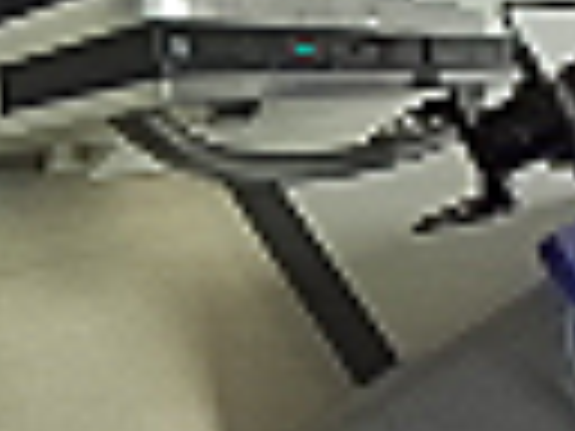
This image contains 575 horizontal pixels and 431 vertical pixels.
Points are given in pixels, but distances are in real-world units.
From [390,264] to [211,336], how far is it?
1.210 ft

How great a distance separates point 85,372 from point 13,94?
2.578ft

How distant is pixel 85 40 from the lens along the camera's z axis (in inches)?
19.22

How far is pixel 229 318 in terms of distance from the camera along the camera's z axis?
61.51 inches

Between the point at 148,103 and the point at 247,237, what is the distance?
1281mm

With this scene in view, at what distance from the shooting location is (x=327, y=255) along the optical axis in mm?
1670

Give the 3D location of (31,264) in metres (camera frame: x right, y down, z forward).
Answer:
(-0.413, 0.083, 1.288)

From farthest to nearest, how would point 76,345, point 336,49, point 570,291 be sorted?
point 76,345, point 570,291, point 336,49

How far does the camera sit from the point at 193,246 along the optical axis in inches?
63.62

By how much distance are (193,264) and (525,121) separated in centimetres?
94.9

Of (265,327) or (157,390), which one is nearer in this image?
(157,390)

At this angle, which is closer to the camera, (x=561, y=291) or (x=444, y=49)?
(x=444, y=49)

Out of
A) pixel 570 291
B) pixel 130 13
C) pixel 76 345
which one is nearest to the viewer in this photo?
pixel 130 13

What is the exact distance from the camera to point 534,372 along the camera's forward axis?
1.003 m

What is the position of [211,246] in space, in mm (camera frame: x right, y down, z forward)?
(-155, 63, 1653)

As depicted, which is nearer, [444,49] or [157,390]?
[444,49]

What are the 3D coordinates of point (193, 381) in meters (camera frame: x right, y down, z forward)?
(-0.161, 0.279, 1.401)

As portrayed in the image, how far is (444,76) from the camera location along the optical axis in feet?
2.303

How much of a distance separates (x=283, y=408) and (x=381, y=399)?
38.7 centimetres

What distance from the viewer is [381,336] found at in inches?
64.39

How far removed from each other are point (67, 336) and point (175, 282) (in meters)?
0.293

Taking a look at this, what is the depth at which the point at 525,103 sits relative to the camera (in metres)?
0.734

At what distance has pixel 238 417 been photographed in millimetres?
1426
